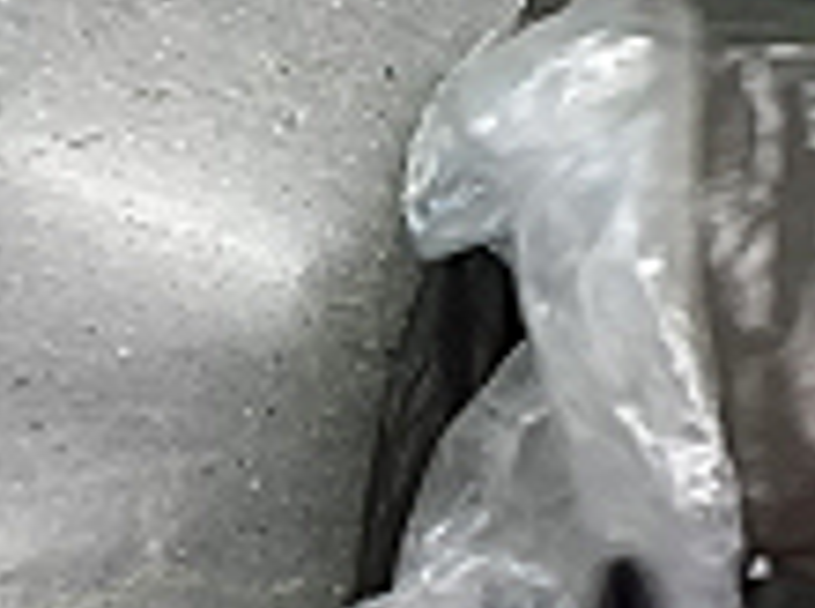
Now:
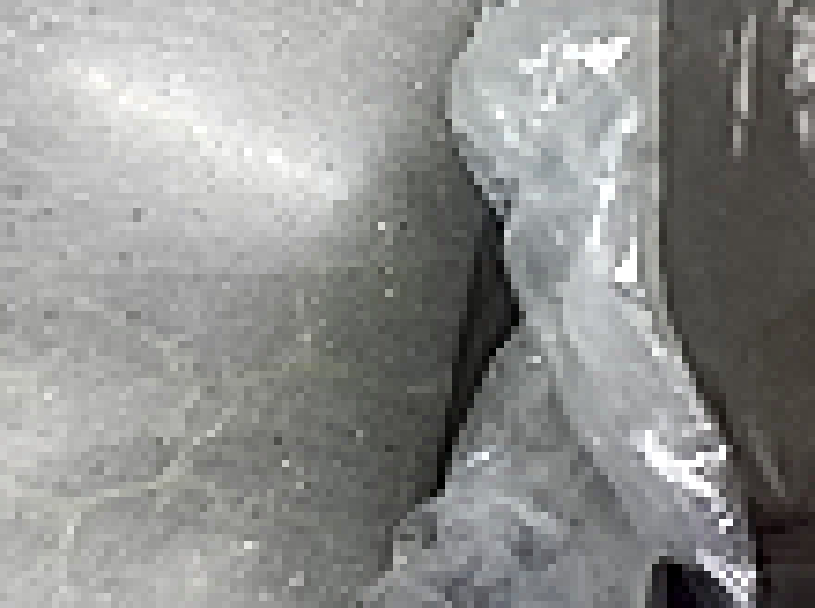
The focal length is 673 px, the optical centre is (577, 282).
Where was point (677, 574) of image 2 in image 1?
on the gripper
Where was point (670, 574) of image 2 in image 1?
on the gripper
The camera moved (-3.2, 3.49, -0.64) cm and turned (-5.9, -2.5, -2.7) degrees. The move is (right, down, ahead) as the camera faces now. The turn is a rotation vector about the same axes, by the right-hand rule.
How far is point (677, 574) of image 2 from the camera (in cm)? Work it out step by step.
Match in image 1: it moves with the camera, so can't triangulate
Estimated depth: about 11.3 cm
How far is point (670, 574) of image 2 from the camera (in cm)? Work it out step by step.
Match in image 1: it moves with the camera, so can't triangulate
Estimated depth: about 11.3 cm
